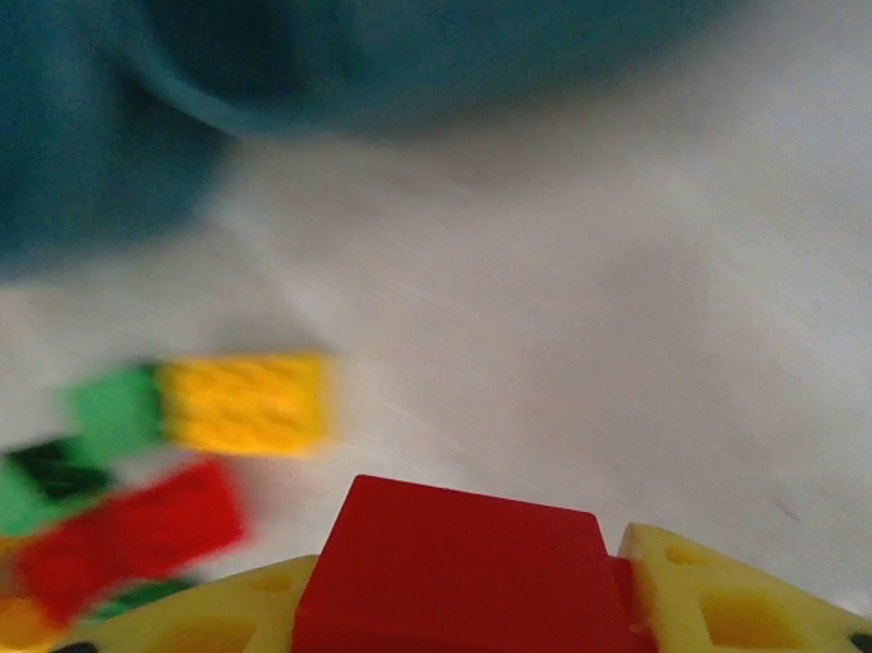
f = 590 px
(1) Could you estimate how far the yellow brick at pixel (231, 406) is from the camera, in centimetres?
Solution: About 18.6 cm.
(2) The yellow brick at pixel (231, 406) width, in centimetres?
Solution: About 3.1 cm.
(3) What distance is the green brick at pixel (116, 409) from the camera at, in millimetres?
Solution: About 208 mm.
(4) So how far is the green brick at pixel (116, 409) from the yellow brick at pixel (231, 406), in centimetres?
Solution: About 5.5 cm.
